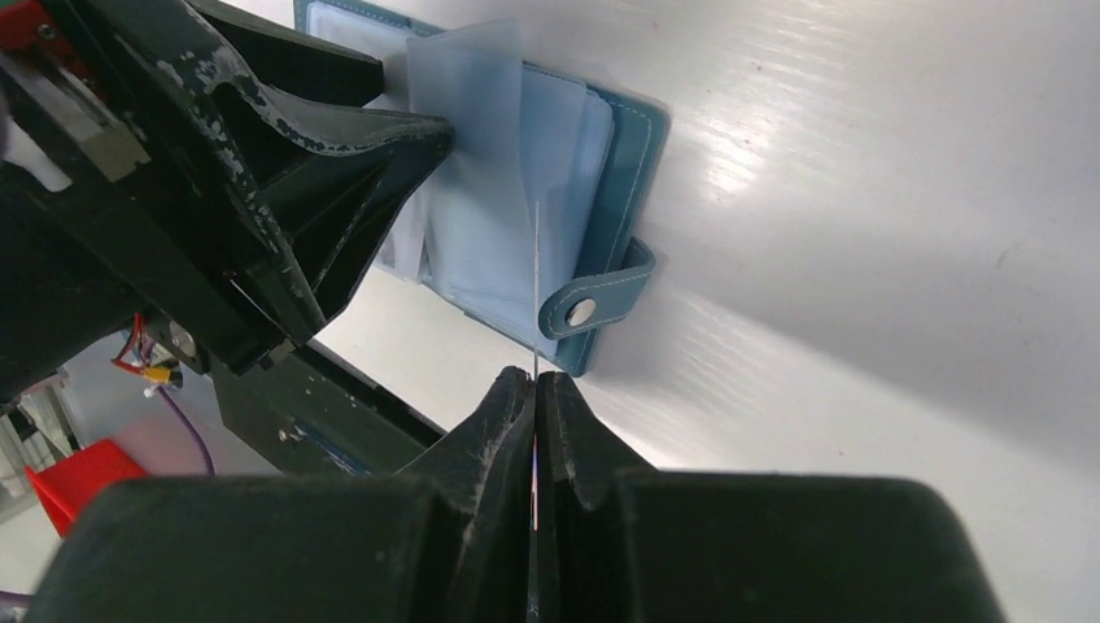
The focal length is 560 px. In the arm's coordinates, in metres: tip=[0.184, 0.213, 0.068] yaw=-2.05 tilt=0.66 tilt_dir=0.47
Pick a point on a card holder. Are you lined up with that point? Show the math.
Card holder: at (612, 110)
Spot straight below the gripper: (604, 316)
Gap right in the picture ≈ -0.009 m
Gap up in the picture ≈ 0.060 m
Picture right, in the arm's axes = (cos(yaw), sin(yaw)) = (cos(-2.05), sin(-2.05)) = (-0.461, -0.887)
Picture up, in the arm's axes = (-sin(yaw), cos(yaw)) = (0.887, -0.461)
Move = gap right · picture right + gap up · picture up = -0.009 · (-0.461, -0.887) + 0.060 · (0.887, -0.461) = (0.057, -0.020) m
Goal = tip + move = (0.184, 0.213) + (0.057, -0.020) = (0.241, 0.193) m
Distance to move = √(0.057² + (-0.020)²) = 0.060 m
Lined up (within 0.02 m)? 0.060 ≥ 0.02, so no
